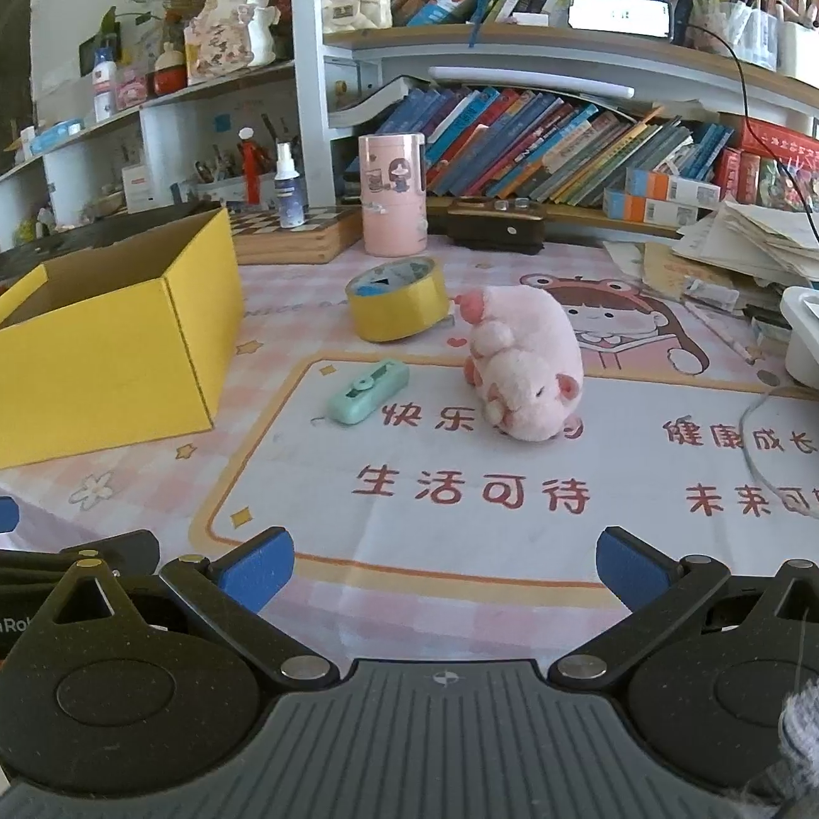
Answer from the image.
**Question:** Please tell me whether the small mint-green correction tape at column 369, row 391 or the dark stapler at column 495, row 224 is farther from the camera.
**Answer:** dark stapler

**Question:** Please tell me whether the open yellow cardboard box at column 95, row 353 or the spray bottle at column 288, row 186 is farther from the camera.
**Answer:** spray bottle

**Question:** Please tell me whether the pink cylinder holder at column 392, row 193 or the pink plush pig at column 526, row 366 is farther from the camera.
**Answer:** pink cylinder holder

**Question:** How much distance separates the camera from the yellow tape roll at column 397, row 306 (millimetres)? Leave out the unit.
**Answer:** 377

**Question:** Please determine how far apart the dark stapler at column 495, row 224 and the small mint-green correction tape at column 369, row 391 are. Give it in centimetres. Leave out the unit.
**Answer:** 36.9

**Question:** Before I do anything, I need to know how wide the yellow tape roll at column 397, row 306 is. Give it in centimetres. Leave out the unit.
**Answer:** 8.3

